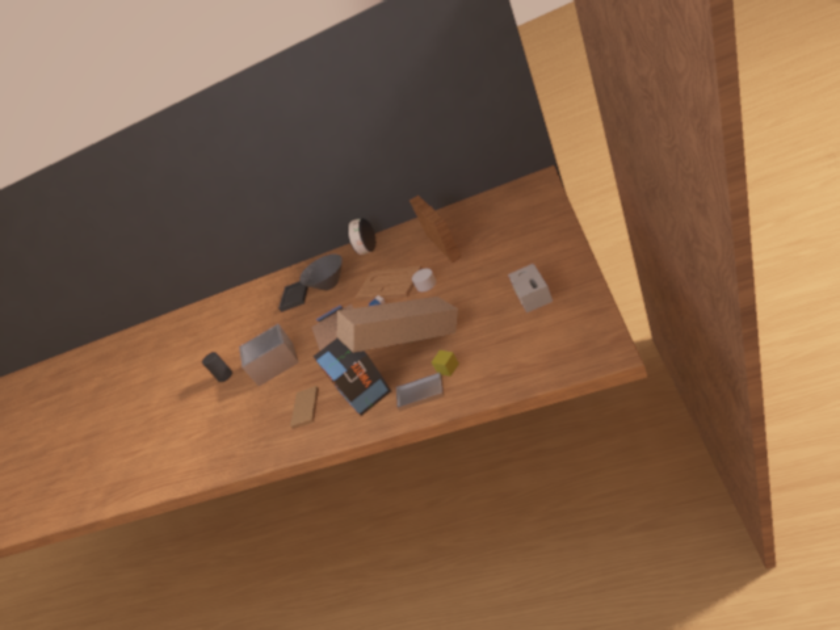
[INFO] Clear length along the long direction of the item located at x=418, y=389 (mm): 76
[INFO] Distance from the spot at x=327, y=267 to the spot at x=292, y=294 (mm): 112
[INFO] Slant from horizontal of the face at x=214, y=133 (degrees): 90
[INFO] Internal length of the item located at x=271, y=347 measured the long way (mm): 83
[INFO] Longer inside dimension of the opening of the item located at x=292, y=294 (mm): 81
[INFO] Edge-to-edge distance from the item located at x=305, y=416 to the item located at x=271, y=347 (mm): 101
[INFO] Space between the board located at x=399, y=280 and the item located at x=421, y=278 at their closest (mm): 9
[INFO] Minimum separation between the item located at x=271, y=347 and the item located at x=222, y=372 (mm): 55
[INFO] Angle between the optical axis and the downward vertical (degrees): 55
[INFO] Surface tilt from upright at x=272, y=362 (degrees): 0
